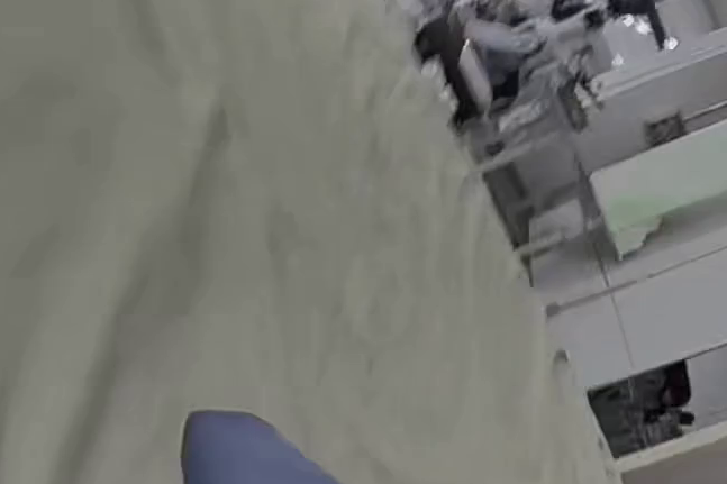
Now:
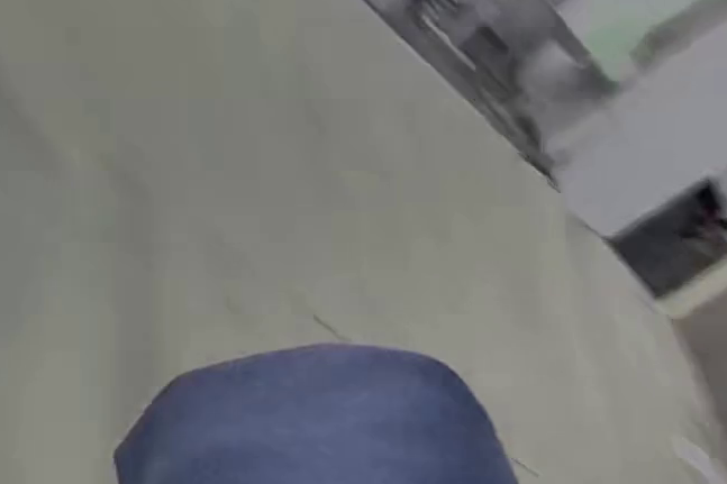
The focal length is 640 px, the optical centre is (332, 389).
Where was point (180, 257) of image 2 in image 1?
[231, 183]
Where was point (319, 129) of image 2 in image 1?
[370, 156]
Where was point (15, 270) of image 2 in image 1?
[85, 109]
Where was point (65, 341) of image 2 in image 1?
[109, 190]
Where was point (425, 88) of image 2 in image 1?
[461, 176]
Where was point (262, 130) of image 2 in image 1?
[324, 129]
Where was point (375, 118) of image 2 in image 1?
[417, 175]
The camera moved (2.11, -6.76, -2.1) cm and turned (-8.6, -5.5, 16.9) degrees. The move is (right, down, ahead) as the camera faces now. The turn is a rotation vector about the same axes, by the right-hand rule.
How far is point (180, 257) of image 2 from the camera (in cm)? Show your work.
Match in image 1: (231, 183)
Lens distortion: too large to triangulate
Estimated depth ≈ 32.4 cm
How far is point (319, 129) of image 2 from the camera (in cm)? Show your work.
Match in image 1: (370, 156)
Lens distortion: too large to triangulate
Estimated depth ≈ 52.1 cm
